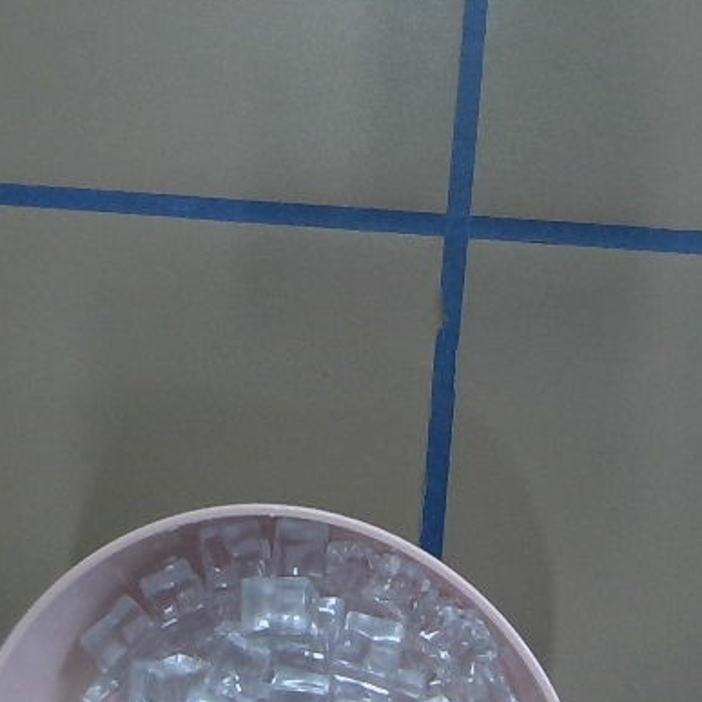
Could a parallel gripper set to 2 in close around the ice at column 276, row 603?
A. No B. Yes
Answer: B
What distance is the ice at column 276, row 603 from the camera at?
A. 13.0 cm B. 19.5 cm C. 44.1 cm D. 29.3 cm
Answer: D
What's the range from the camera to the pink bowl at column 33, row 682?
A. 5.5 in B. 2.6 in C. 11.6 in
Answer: C
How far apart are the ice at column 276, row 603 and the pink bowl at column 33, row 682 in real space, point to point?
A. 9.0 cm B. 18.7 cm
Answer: A
